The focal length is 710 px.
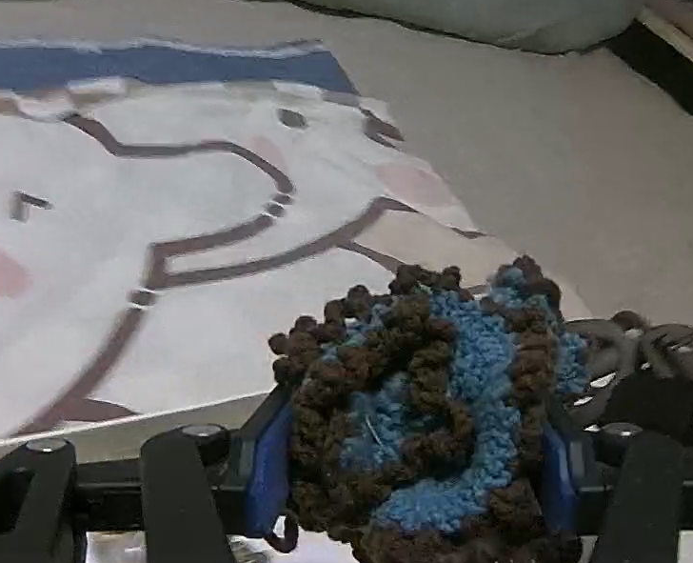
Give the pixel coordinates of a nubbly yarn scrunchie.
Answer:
[429,421]

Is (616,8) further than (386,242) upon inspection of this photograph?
Yes

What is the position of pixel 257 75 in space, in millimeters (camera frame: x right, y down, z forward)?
(-77, -172, 581)

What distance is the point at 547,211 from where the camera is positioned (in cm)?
62.5

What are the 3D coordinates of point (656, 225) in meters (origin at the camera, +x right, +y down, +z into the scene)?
(0.322, -0.056, 0.692)

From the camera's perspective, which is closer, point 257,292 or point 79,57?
point 257,292

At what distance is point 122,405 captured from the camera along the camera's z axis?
1.021 ft

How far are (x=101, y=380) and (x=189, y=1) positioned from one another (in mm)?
477

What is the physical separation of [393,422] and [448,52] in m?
0.766

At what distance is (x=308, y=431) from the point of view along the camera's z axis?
0.430 ft

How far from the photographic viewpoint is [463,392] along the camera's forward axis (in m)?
0.131

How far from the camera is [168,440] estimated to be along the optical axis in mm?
105

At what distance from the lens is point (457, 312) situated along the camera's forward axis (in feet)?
0.460

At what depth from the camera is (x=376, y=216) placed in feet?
1.575

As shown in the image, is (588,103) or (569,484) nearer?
(569,484)

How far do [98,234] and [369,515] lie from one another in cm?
30.0

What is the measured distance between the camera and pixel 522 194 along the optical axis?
62.6 cm

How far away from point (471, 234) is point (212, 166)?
19.1 centimetres
